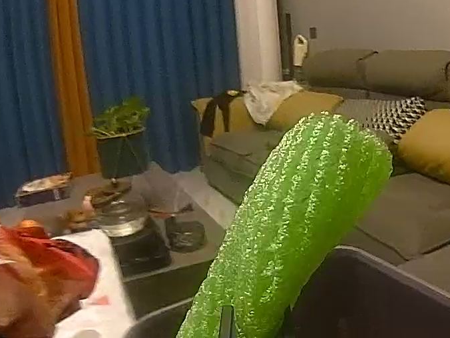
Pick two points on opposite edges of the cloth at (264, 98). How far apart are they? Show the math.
Real span ≈ 32.2 cm
Opposite edges: (249, 113), (283, 81)
Apparent span = √((283 - 249)² + (113 - 81)²) = 47 px
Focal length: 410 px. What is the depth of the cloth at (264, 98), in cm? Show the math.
Depth = focal length · real span / apparent span = 410 · 32.2 / 47 = 280.9 cm
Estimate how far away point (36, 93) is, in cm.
279.6
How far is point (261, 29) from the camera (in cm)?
308.5
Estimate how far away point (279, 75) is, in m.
3.262
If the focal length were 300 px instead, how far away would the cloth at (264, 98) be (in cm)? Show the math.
Depth = focal length · real span / apparent span = 300 · 32.2 / 47 = 205.5 cm
